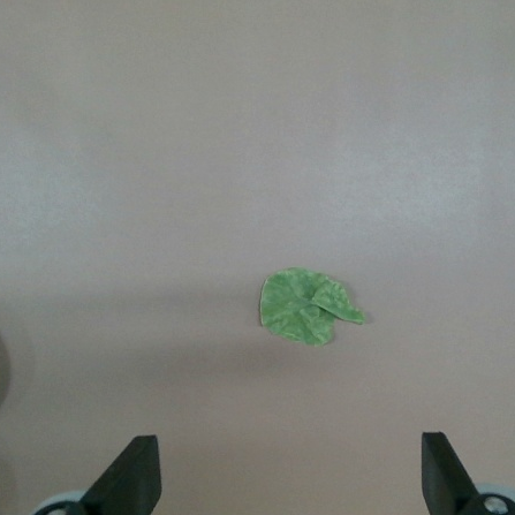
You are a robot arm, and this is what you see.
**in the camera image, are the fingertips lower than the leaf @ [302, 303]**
yes

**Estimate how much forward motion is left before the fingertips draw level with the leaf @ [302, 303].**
approx. 44.8 cm

